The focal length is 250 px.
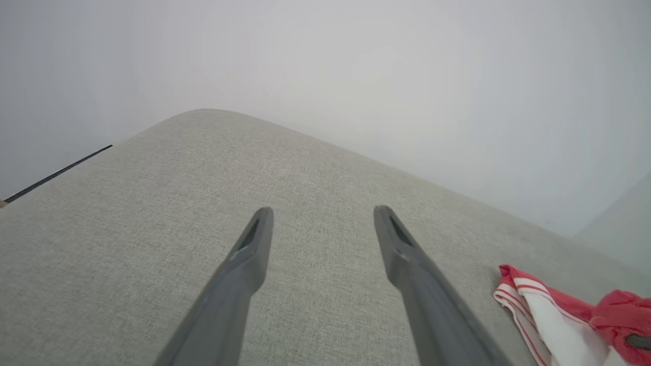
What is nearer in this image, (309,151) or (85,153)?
(309,151)

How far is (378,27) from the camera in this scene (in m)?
0.468

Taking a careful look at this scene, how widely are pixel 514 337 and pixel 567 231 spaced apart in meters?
0.675

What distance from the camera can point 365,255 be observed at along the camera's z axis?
25.4cm

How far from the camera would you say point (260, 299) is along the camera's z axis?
0.631 feet

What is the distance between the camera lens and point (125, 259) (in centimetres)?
18.2

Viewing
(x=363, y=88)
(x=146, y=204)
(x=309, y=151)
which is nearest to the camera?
(x=146, y=204)

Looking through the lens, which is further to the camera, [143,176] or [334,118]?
[334,118]

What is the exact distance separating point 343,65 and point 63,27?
58.2 centimetres

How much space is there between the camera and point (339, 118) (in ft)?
1.900

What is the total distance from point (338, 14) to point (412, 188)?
0.354 metres

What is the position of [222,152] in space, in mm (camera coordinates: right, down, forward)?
(-134, -40, 322)

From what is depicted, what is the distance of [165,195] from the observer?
0.240m

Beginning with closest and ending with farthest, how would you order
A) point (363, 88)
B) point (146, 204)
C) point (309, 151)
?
point (146, 204) → point (309, 151) → point (363, 88)

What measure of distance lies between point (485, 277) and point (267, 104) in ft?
1.705

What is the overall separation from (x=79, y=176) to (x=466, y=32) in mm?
610

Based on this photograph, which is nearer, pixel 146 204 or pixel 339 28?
pixel 146 204

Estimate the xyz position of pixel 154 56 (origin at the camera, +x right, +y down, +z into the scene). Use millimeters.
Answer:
(-379, -280, 532)

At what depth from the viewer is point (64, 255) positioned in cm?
17.1

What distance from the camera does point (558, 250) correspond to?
1.223 ft

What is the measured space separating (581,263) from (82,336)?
568 millimetres

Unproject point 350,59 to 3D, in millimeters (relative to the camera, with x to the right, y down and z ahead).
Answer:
(51, -254, 508)

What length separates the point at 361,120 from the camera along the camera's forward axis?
22.69 inches
